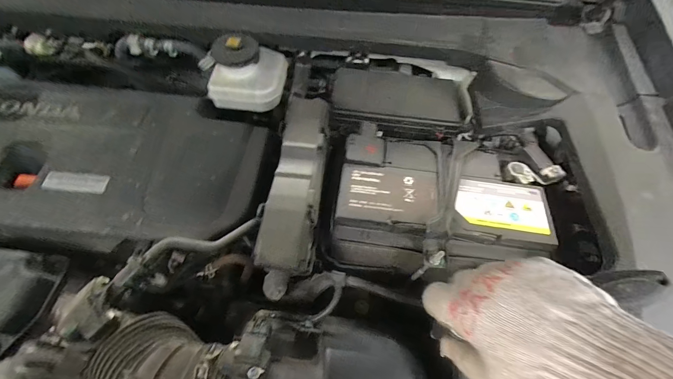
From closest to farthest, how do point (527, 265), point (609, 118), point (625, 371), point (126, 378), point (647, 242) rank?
point (625, 371) → point (527, 265) → point (126, 378) → point (647, 242) → point (609, 118)

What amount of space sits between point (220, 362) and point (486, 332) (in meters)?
0.247

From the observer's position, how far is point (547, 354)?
6.45 inches

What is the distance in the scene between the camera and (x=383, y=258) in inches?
15.21

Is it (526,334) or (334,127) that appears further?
(334,127)

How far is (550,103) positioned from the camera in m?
0.442

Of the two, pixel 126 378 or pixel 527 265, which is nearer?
pixel 527 265

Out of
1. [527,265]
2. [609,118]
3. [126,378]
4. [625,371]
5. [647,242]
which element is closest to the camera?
[625,371]

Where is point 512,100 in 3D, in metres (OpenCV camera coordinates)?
(0.273, -0.139, 0.466)

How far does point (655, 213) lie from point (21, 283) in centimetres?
77.3

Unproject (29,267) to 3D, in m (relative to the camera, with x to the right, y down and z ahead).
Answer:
(-0.391, 0.099, 0.382)

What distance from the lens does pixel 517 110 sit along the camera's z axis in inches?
18.00

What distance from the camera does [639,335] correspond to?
0.158 metres

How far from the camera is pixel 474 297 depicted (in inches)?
7.82

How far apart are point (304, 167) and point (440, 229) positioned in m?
0.188

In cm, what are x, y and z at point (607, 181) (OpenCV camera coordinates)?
(33.4, -1.0, 37.0)

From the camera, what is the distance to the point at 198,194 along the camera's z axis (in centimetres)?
43.1

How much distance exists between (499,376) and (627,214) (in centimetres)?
30.1

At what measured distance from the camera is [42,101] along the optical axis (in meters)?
0.533

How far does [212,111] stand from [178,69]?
45.8cm

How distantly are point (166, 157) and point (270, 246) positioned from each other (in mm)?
249

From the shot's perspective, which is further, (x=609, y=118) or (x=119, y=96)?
(x=119, y=96)

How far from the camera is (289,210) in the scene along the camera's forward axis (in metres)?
0.343
